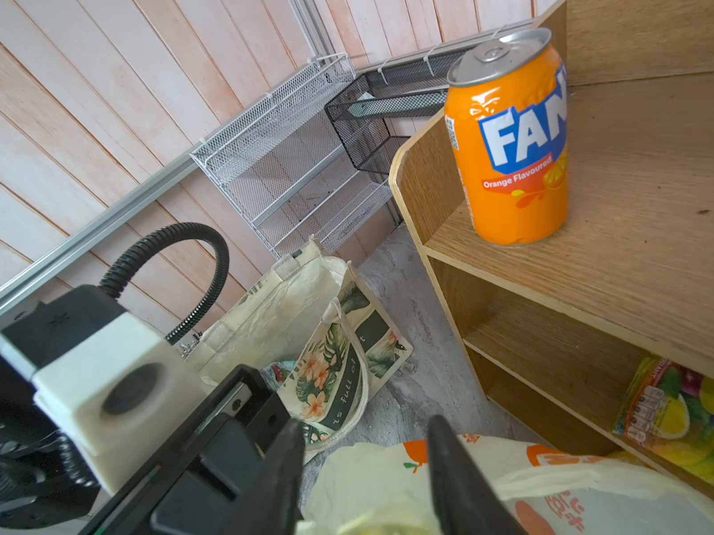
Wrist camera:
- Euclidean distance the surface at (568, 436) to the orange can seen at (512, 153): 0.38 meters
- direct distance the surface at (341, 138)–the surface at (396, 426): 0.51 meters
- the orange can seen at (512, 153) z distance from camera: 0.16 meters
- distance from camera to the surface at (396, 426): 0.51 meters
